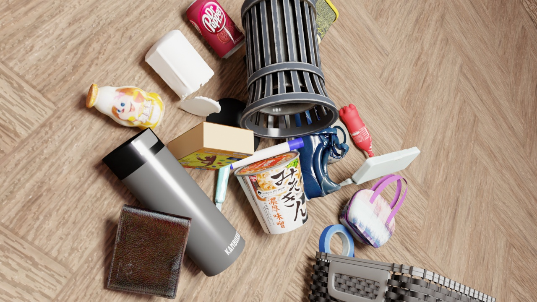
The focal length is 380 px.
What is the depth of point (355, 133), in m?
0.92
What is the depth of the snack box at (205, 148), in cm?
62.6
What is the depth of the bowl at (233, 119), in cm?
72.4
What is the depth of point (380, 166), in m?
0.86
